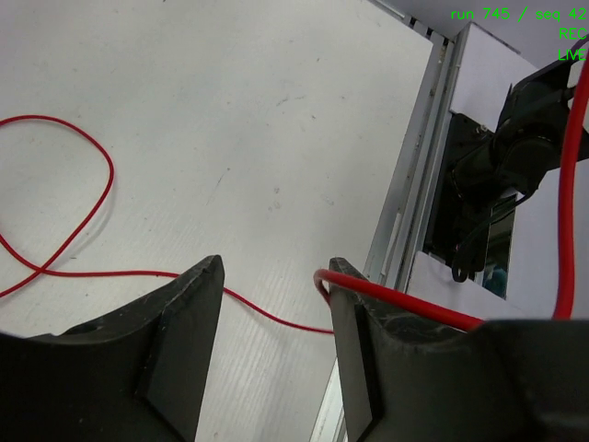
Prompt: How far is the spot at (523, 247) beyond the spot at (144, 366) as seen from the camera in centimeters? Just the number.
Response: 35.4

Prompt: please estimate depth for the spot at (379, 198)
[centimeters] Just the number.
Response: 37.5

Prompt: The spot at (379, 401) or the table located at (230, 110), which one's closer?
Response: spot at (379, 401)

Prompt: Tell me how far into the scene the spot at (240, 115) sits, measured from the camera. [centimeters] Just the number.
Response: 35.4

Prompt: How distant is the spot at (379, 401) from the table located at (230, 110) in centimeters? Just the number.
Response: 32.7

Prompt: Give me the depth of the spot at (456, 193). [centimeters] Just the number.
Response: 40.2

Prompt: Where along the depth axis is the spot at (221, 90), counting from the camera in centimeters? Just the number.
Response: 35.6

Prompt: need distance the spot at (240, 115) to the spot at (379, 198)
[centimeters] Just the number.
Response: 16.4

